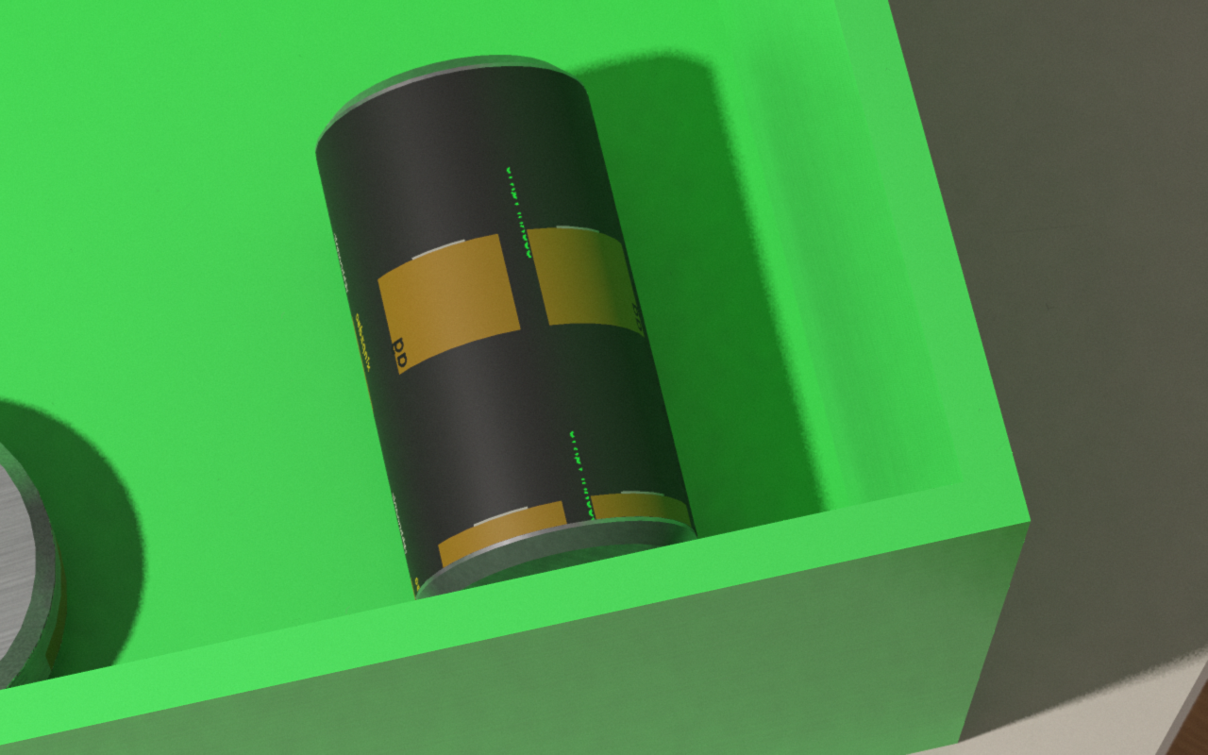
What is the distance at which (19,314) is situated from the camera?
1.074 metres

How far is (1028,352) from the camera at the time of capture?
42.40 inches

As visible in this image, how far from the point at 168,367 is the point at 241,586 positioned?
58 mm

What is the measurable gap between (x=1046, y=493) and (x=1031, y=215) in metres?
0.071

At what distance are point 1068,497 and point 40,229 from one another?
0.841 feet

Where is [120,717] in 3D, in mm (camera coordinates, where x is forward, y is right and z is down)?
(868, -94, 66)

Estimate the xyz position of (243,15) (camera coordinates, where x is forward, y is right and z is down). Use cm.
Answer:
(110.1, -8.9, -8.9)

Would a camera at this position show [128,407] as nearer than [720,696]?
No

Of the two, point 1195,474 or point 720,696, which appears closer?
point 720,696

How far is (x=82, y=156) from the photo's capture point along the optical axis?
108.8 cm

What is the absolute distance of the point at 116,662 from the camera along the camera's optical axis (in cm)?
104.5

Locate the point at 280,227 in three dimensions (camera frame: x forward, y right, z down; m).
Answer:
(1.083, -0.078, -0.036)

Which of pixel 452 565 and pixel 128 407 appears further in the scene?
pixel 128 407

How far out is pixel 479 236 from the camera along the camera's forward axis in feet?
3.319

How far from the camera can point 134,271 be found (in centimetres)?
107.8

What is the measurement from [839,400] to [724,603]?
0.159m

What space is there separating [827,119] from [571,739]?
0.475 feet

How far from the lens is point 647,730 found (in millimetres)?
969

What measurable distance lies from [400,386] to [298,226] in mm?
84

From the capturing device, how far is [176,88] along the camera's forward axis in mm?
1095

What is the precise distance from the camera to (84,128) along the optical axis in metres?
1.091
